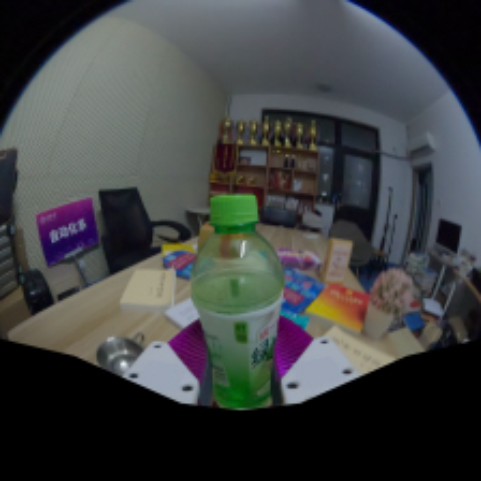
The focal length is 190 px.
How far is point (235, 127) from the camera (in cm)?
286.4
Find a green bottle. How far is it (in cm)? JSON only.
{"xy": [237, 275], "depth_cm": 8.8}
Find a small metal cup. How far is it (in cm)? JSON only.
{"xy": [117, 355], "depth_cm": 18.7}
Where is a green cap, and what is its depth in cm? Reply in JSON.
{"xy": [228, 211], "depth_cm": 9.5}
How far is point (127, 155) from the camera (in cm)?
139.2
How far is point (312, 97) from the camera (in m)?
2.462
